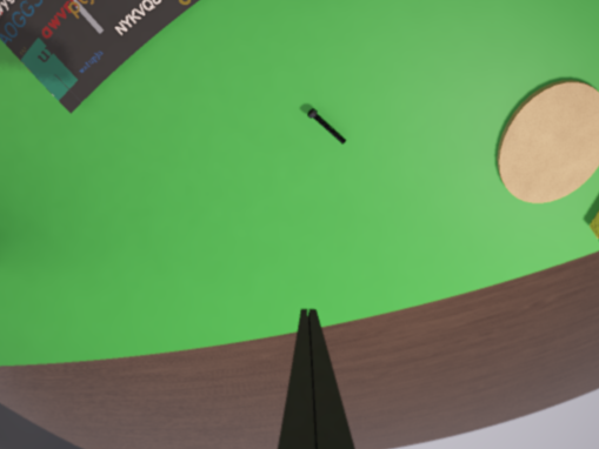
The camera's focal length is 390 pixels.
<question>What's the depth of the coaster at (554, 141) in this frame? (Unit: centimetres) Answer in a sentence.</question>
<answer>The range from the camera to the coaster at (554, 141) is 22.4 centimetres.</answer>
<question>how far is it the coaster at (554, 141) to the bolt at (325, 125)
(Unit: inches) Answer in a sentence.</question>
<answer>As the crow flies, the coaster at (554, 141) to the bolt at (325, 125) is 6.3 inches.</answer>
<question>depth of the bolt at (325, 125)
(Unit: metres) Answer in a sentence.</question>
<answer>From the lens, the bolt at (325, 125) is about 0.218 metres away.</answer>
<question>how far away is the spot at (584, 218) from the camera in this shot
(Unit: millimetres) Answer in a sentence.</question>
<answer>From the lens, the spot at (584, 218) is about 277 millimetres away.</answer>
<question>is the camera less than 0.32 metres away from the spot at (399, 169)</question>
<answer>yes</answer>
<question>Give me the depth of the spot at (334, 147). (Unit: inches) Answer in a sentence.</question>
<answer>The spot at (334, 147) lies at roughly 9.2 inches from the camera.</answer>
